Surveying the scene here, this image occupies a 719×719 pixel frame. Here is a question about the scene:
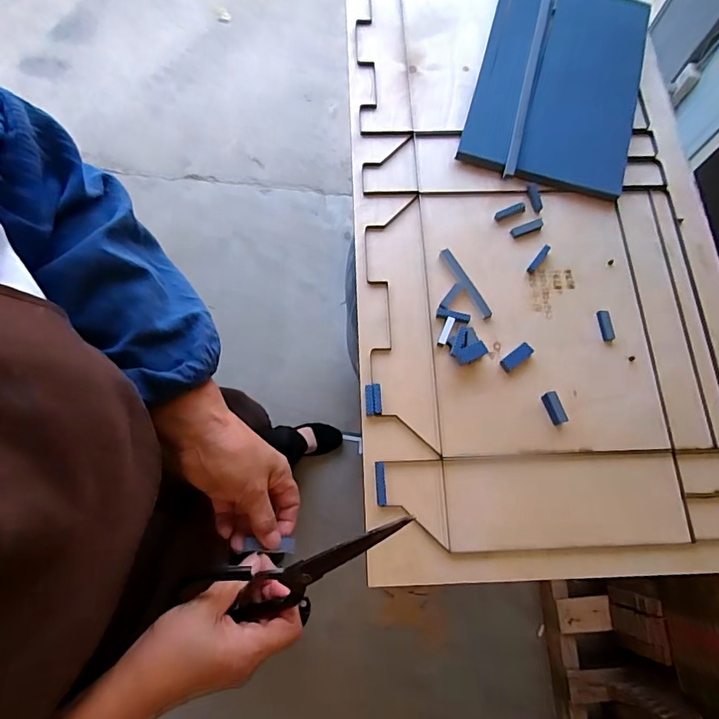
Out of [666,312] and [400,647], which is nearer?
[666,312]

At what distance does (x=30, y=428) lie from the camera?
0.656ft

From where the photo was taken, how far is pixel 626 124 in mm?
663

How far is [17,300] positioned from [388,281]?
0.424m

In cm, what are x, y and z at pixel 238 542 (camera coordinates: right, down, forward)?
(-10.2, 15.4, 38.5)

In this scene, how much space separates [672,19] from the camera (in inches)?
58.18

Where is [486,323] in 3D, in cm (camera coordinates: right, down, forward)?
(15.7, -4.4, 56.4)

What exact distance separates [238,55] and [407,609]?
7.270 ft

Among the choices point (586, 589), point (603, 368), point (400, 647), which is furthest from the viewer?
point (400, 647)

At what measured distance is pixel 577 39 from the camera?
73.1cm

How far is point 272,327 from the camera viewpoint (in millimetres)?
1543

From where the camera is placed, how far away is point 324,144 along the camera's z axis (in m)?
1.761

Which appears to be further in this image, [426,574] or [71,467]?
[426,574]

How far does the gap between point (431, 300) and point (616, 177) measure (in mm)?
331

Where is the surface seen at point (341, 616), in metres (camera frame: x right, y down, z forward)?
(-0.046, 0.667, 1.189)

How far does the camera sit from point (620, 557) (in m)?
0.485

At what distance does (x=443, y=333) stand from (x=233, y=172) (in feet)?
4.595

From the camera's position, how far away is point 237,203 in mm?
1637

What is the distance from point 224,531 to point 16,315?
25.4 cm

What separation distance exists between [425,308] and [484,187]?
20.0 centimetres

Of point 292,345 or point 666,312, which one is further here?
point 292,345

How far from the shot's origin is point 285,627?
0.342 meters

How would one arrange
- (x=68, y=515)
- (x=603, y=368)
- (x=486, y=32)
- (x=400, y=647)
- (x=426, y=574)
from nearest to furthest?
(x=68, y=515) < (x=426, y=574) < (x=603, y=368) < (x=486, y=32) < (x=400, y=647)
